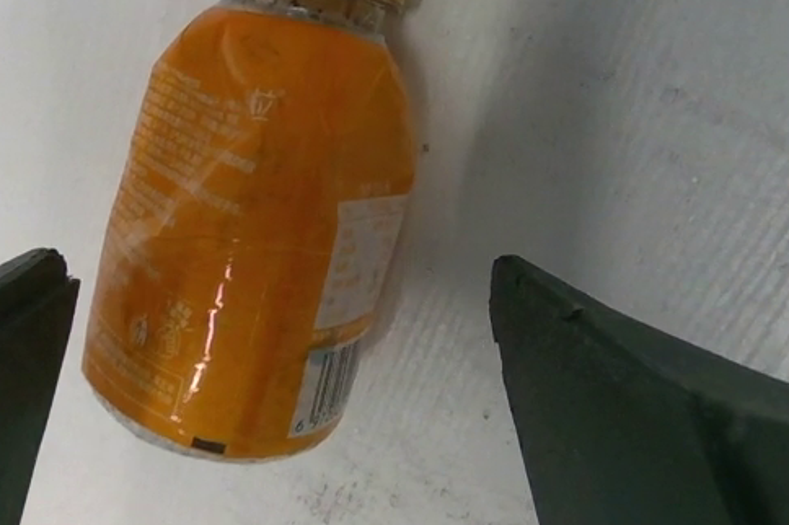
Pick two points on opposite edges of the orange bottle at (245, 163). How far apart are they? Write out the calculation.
True span ~ 6.1 cm
Opposite edges: (136, 132), (403, 208)
Span in the image = sqrt((403 - 136)**2 + (208 - 132)**2) = 278 px
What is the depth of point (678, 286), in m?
0.159
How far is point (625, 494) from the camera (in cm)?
8.6
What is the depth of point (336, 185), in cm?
13.9
